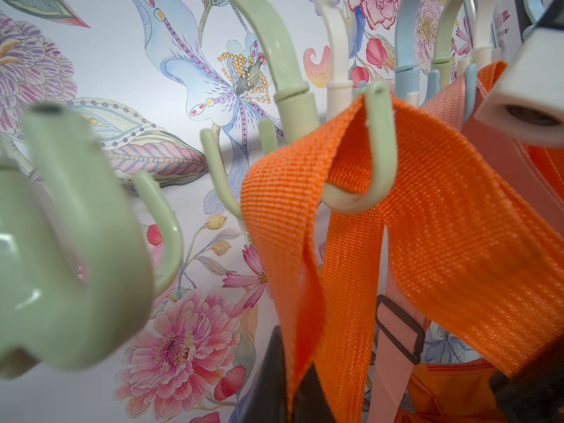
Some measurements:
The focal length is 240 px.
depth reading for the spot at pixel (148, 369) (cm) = 24
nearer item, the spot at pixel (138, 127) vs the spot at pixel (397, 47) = spot at pixel (397, 47)
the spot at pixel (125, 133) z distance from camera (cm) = 23
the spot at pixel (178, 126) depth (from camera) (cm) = 25
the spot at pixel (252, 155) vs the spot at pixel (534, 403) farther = spot at pixel (252, 155)
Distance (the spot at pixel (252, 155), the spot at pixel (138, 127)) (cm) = 12
